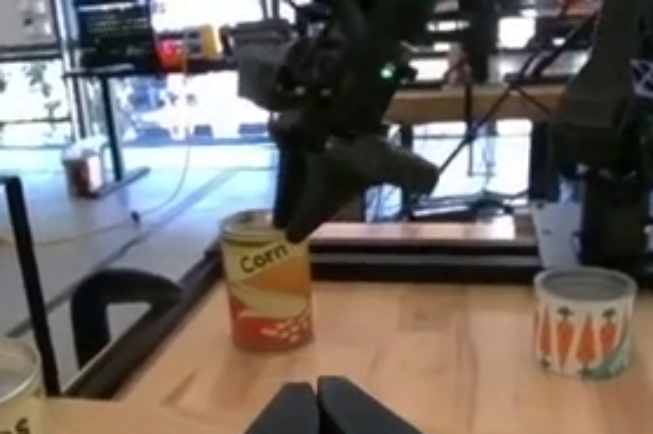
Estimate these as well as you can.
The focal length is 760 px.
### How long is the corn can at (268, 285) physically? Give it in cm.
About 10.6 centimeters

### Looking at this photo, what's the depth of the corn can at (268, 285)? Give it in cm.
About 56.7 centimeters

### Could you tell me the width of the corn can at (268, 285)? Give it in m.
About 0.064 meters

